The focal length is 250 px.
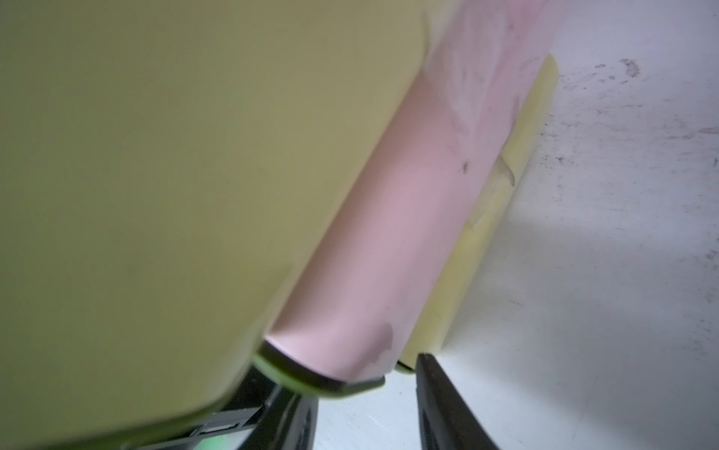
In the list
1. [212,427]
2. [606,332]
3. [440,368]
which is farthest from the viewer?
[212,427]

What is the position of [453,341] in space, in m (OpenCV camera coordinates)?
(0.064, 0.076, 0.175)

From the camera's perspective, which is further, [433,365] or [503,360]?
[503,360]

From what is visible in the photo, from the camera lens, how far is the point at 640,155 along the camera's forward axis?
0.173 metres

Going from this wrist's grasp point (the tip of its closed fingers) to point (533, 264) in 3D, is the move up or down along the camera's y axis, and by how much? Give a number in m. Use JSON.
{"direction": "up", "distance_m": 0.024}

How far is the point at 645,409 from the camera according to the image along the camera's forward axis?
0.422 feet

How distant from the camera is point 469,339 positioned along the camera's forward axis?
0.171 metres

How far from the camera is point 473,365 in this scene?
16.4cm

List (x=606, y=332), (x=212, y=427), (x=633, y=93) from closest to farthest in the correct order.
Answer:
(x=606, y=332) → (x=212, y=427) → (x=633, y=93)

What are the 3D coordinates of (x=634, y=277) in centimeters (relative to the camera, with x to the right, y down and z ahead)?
(16.3, 3.0, 15.0)

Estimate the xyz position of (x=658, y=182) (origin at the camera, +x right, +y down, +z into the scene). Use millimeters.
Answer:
(194, -25, 164)

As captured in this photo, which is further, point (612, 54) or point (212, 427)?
point (612, 54)

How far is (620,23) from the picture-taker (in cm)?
21.8

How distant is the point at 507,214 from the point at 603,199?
58 mm

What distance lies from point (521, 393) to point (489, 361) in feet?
0.070

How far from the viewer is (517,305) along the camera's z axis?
0.551 feet

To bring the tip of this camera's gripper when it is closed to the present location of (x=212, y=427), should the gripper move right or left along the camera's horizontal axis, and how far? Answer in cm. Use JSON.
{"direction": "left", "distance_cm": 10.0}

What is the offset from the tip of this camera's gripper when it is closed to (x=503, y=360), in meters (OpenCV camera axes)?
(0.089, 0.030, 0.064)

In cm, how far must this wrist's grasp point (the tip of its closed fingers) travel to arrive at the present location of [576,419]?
13.3

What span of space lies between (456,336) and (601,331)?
8.0 cm

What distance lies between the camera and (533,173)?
0.649ft

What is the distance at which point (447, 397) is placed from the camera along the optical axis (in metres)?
0.066

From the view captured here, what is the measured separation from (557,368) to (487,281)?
0.058m

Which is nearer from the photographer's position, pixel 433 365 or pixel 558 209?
pixel 433 365

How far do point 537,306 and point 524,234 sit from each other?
0.047 meters

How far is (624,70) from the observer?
20.1cm

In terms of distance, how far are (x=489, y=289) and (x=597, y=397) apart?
0.072 metres
